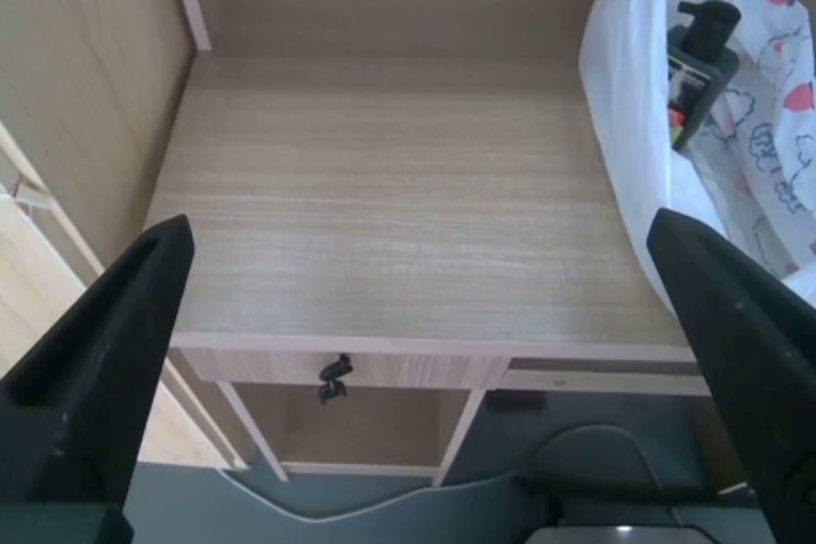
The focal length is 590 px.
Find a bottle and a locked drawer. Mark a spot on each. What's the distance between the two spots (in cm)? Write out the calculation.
Bottle: pixel (702, 61), depth ≈ 45.7 cm
Locked drawer: pixel (250, 366), depth ≈ 52.8 cm
Difference across the image ≈ 44.5 cm
Depth difference = 52.8 - 45.7 = 7.1 cm
Total distance = sqrt(difference across the image^2 + depth difference^2) = sqrt(44.5^2 + 7.1^2) = 45.1 cm
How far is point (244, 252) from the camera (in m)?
0.470
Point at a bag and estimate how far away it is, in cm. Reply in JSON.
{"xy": [768, 182], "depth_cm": 46.3}
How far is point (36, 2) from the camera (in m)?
0.364
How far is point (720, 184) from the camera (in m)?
0.508
